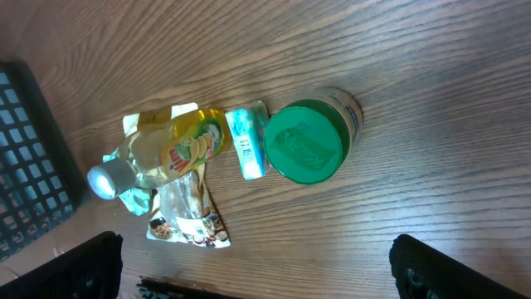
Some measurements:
Which way in the image should the bottle at (161, 152) be dragged so it ends up nearer the green lid, right or left?

right

If the arm is centered on the green lid and needs to be centered on the bottle at (161, 152), does it move right or left in the camera view?

left

